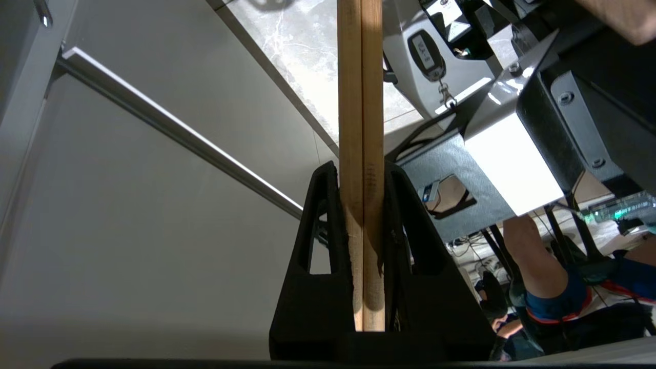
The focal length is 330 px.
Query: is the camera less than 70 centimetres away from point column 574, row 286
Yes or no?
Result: No.
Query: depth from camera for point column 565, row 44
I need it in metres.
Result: 0.26 metres.
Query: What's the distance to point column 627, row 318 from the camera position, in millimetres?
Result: 973 millimetres.
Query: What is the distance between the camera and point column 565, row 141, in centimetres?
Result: 30 centimetres.
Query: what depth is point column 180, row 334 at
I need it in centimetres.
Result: 30 centimetres.
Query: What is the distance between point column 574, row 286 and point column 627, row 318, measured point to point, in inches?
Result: 6 inches.
